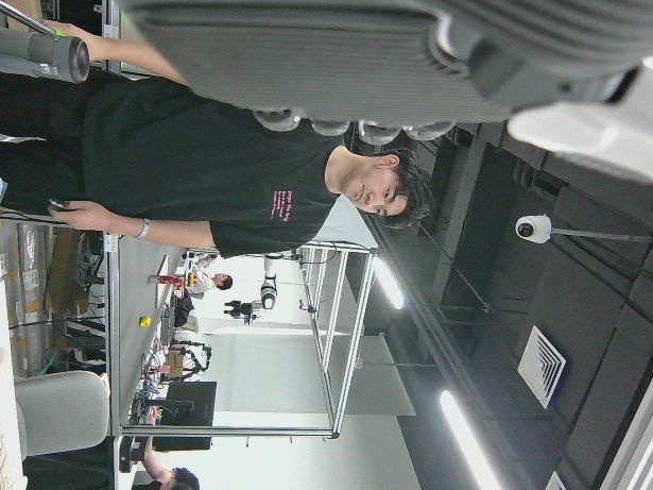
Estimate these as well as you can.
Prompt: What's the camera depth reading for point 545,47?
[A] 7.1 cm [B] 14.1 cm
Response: [A] 7.1 cm

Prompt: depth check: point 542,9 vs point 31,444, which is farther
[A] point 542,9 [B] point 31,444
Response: [B] point 31,444

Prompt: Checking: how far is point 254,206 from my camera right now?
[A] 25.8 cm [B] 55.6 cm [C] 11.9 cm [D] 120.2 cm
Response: [D] 120.2 cm

